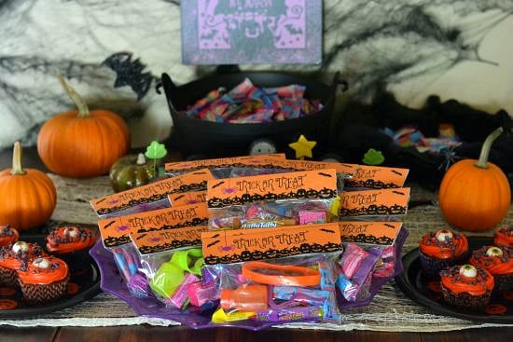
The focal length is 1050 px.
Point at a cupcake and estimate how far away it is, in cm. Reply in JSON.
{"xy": [466, 287], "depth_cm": 104.4}
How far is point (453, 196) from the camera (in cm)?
122.3
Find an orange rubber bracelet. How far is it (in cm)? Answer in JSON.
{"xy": [283, 276], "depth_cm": 102.6}
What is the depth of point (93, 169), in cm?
139.5
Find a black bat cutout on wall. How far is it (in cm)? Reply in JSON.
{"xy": [130, 73], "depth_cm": 148.8}
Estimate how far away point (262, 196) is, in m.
1.091
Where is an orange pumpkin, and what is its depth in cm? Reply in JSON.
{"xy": [82, 140], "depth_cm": 137.3}
